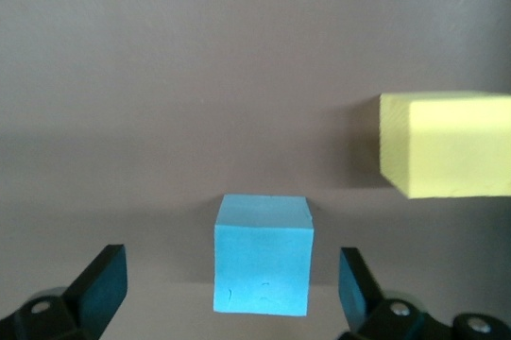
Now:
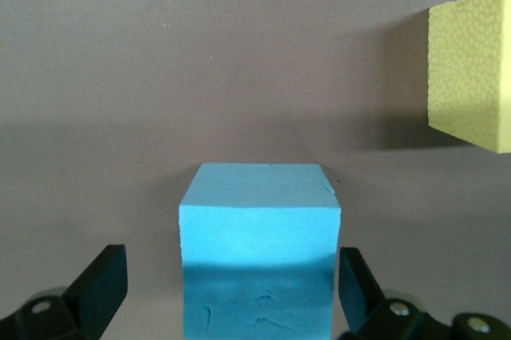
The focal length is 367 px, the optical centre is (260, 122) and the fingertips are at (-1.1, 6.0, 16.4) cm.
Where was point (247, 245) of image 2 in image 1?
[256, 251]
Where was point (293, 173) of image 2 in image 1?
[286, 203]
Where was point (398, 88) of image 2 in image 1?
[360, 146]
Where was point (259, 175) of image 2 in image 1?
[264, 204]
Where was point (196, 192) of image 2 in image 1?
[224, 216]
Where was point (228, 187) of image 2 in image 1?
[244, 212]
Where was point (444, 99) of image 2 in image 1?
[387, 157]
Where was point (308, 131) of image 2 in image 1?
[297, 174]
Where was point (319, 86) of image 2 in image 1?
[306, 144]
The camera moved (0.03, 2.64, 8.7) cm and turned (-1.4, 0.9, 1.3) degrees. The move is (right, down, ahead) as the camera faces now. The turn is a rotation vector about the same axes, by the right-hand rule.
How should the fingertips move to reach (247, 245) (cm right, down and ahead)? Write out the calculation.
Match in image 1: (256, 251)
Lens distortion: small
With the camera's turn undone = (256, 251) rotated by (1.4, -0.9, -1.3) degrees = (253, 241)
Parallax in x = 253 - 247 = 6 px, too small to triangulate
Depth ≈ 13.6 cm
Right of the camera = (x - centre x) × depth / focal length = (247 - 260) × 13.6 / 367 = -0.5 cm
Down from the camera = (y - centre y) × depth / focal length = (245 - 122) × 13.6 / 367 = 4.6 cm
Offset = (right, down, depth) - fingertips = (-0.5, 4.6, 13.6) - (-1.1, 6.0, 16.4) = (0.6, -1.4, -2.8) cm
Is that point where the fingertips would close? maybe
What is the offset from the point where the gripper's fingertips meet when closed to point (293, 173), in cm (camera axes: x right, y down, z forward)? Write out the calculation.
Match in image 1: (286, 203)
Lens distortion: small
With the camera's turn undone = (286, 203) rotated by (1.4, -0.9, -1.3) degrees = (282, 193)
Parallax in y = 193 - 173 = 20 px
Pixels from centre = 193 - 122 = 71 px
Depth = (focal length × move down - pixels from centre × move ahead) / parallax = (367 × 2.64 - 71 × 8.7) / 20 = (968.88 - 617.7) / 20 = 351.18 / 20 = 17.6 cm
Right of the camera = (x - centre x) × depth / focal length = (293 - 260) × 17.6 / 367 = 1.6 cm
Down from the camera = (y - centre y) × depth / focal length = (173 - 122) × 17.6 / 367 = 2.4 cm
Offset = (right, down, depth) - fingertips = (1.6, 2.4, 17.6) - (-1.1, 6.0, 16.4) = (2.7, -3.6, 1.2) cm
Is that point where the fingertips would close? no
